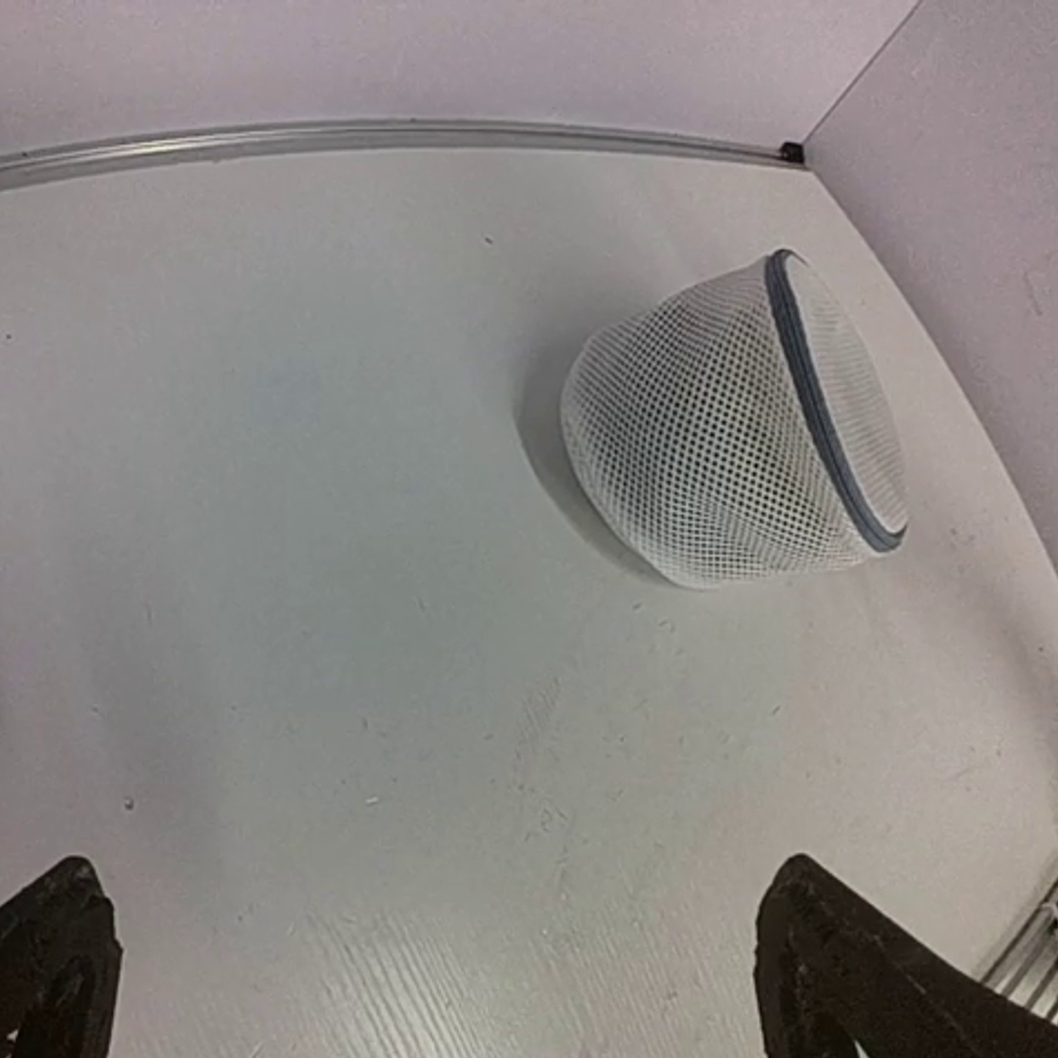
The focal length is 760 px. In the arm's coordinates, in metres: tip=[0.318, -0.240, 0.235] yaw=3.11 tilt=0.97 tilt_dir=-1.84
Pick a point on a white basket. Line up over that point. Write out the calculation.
White basket: at (727, 428)
Going straight down, the gripper lands at: (268, 894)
Offset right in the picture ≈ 0.173 m
Offset up in the picture ≈ 0.193 m
Picture right, in the arm's axes = (cos(yaw), sin(yaw)) = (cos(3.11), sin(3.11)) = (-1.000, 0.032)
Picture up, in the arm's axes = (-sin(yaw), cos(yaw)) = (-0.032, -1.000)
Move = offset right · picture right + offset up · picture up = 0.173 · (-1.000, 0.032) + 0.193 · (-0.032, -1.000) = (-0.179, -0.187) m
Target = tip + move = (0.318, -0.240) + (-0.179, -0.187) = (0.139, -0.427) m
Distance to move = √((-0.179)² + (-0.187)²) = 0.259 m
Lined up before the move (within 0.02 m)? 0.259 ≥ 0.02, so no
